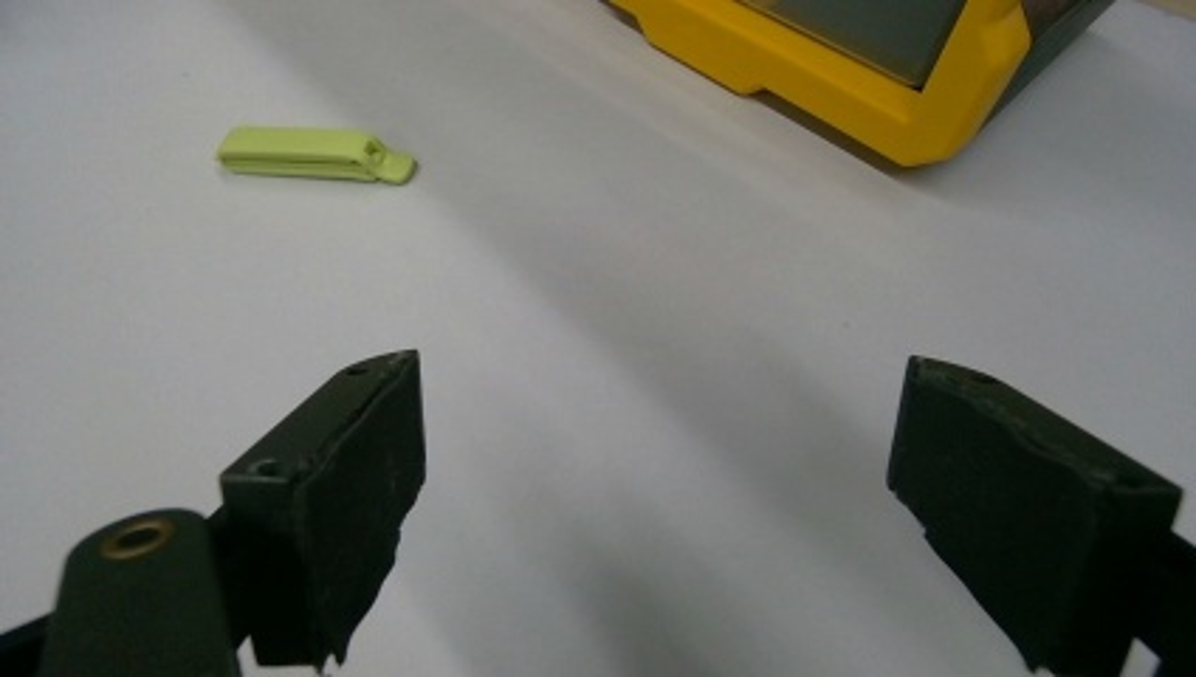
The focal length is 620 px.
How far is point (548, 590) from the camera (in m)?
0.137
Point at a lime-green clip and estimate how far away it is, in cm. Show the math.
Position in the image: (275, 150)
Edges: (221, 147), (413, 158)
Size in the image = √((413 - 221)² + (158 - 147)²) = 192 px
Real size ≈ 6.4 cm
Distance = focal length · real size / size in the image = 620 · 6.4 / 192 = 20.7 cm
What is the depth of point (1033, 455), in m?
0.070
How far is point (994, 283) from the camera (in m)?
0.182
